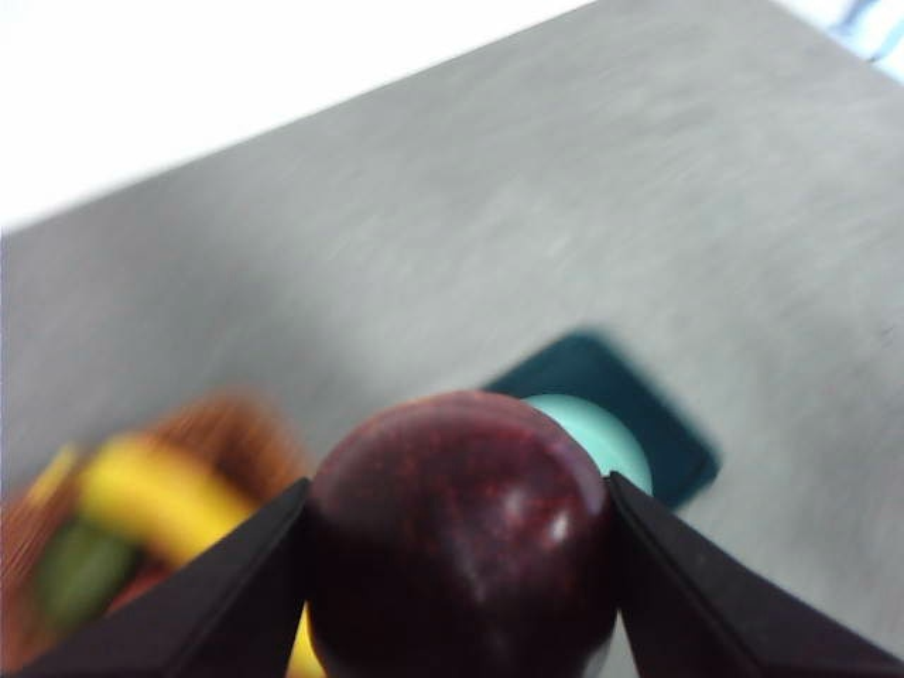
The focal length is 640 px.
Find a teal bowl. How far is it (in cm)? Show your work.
Position in the image: (606, 431)
Opposite edges: (555, 394), (653, 488)
Apparent size = sqrt((653 - 555)**2 + (488 - 394)**2) = 136 px
Actual size ~ 10.3 cm
Depth = focal length * actual size / apparent size = 640 * 10.3 / 136 = 48.5 cm
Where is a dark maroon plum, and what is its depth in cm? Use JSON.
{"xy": [459, 543], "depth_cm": 9.2}
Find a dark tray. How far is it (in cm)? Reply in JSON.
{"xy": [671, 439], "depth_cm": 51.3}
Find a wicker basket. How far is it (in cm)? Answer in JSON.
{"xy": [233, 425], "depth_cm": 42.5}
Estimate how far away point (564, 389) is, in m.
0.53
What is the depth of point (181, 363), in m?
0.51
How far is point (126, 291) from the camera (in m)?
0.54
